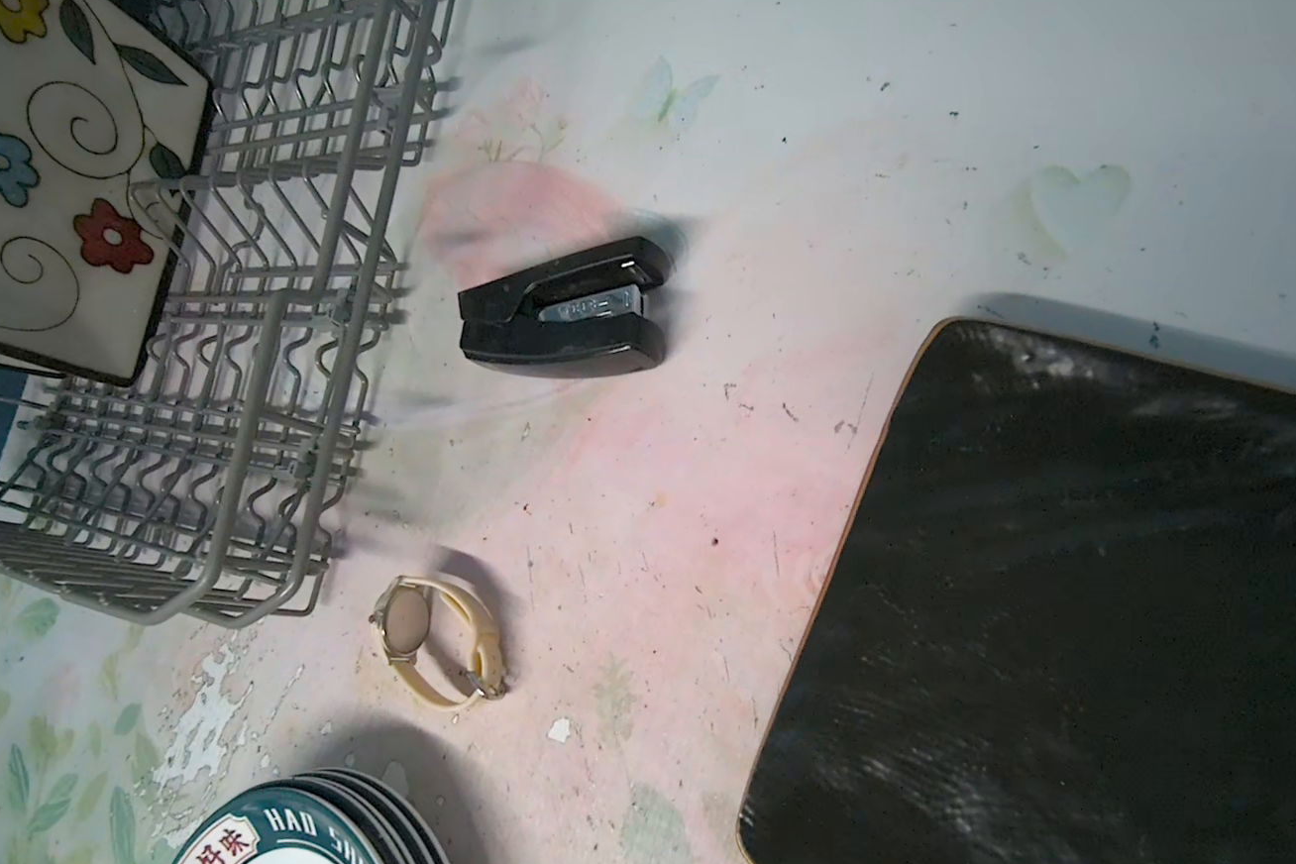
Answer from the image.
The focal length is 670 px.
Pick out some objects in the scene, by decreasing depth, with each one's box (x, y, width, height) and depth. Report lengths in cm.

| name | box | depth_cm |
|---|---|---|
| gold wristwatch | [371, 576, 135, 133] | 31.8 |
| black stapler | [459, 236, 213, 141] | 30.1 |

